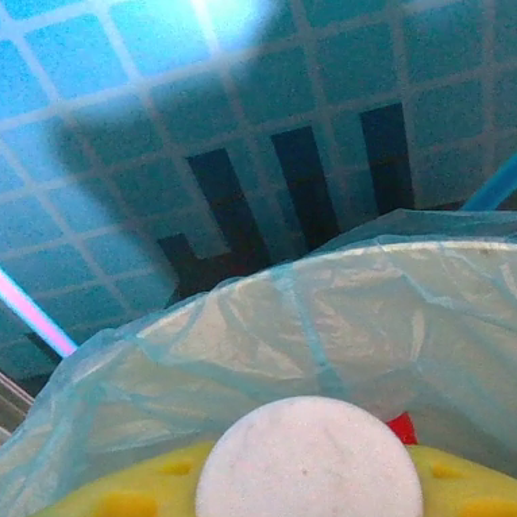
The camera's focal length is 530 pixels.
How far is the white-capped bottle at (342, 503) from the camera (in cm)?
7.0
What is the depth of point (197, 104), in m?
0.236
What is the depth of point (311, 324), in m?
0.175
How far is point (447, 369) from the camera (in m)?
0.176
